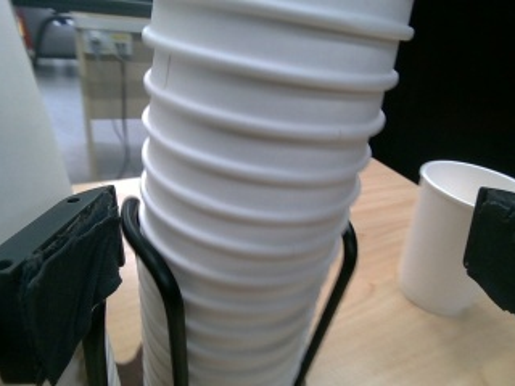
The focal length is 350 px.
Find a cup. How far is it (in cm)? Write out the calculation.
Location: (438, 287)
Edges: (405, 294), (492, 171)
Apparent span = √((492 − 405)² + (294 − 171)²) = 151 px
Physical span ≈ 12.8 cm
Distance = focal length × physical span / apparent span = 350 × 12.8 / 151 = 29.7 cm
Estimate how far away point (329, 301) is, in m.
0.17
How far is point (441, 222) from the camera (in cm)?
25.8
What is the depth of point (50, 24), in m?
2.86
